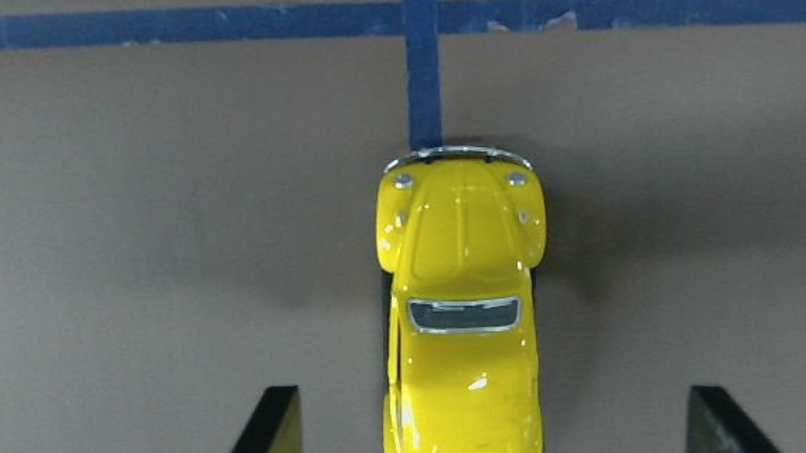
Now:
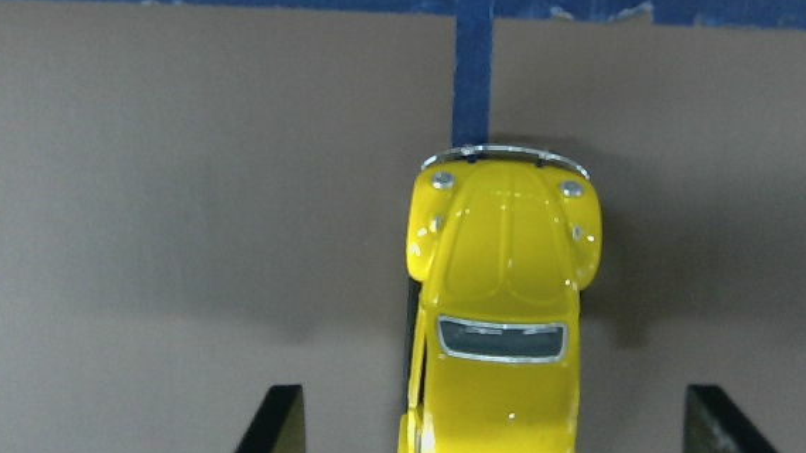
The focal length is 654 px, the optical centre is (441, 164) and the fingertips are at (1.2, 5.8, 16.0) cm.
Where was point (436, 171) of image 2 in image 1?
[397, 174]
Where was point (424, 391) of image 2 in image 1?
[401, 366]
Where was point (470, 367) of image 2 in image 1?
[440, 341]
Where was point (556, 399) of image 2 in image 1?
[515, 362]
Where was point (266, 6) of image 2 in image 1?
[235, 39]
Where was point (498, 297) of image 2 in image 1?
[459, 279]
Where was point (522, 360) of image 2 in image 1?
[484, 330]
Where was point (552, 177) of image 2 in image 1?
[499, 170]
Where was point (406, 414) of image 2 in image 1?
[387, 388]
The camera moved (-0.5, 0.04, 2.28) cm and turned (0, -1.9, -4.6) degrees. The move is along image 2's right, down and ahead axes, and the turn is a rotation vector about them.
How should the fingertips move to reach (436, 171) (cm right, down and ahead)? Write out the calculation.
In image 1: (397, 174)
Lens distortion: small
Corrected for the turn = (397, 174) rotated by (0, 1.9, 4.6) degrees = (418, 171)
Shift in x = 418 - 436 = -18 px
Pixels from centre = 418 - 441 = -23 px
Depth = (focal length * move right - pixels from centre * move ahead) / shift = (654 * (-0.5) - (-23) * 2.28) / (-18) = (-327 - (-52.44)) / (-18) = -274.56 / (-18) = 15.3 cm
Right of the camera = (x - centre x) * depth / focal length = (436 - 441) * 15.3 / 654 = -0.1 cm
Down from the camera = (y - centre y) * depth / focal length = (171 - 164) * 15.3 / 654 = 0.2 cm
Offset = (right, down, depth) - fingertips = (-0.1, 0.2, 15.3) - (1.2, 5.8, 16.0) = (-1.3, -5.6, -0.7) cm
Between the fingers? no
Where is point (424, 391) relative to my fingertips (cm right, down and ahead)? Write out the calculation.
In image 1: (401, 366)
Lens distortion: small
Corrected for the turn = (401, 366) rotated by (0, 1.9, 4.6) degrees = (407, 363)
Shift in y = 363 - 391 = -28 px
Pixels from centre = 363 - 164 = 199 px
Depth = (focal length * move down - pixels from centre * move ahead) / shift = (654 * 0.04 - 199 * 2.28) / (-28) = (26.16 - 453.72) / (-28) = -427.56 / (-28) = 15.3 cm
Right of the camera = (x - centre x) * depth / focal length = (424 - 441) * 15.3 / 654 = -0.4 cm
Down from the camera = (y - centre y) * depth / focal length = (391 - 164) * 15.3 / 654 = 5.3 cm
Offset = (right, down, depth) - fingertips = (-0.4, 5.3, 15.3) - (1.2, 5.8, 16.0) = (-1.6, -0.5, -0.7) cm
Between the fingers? yes
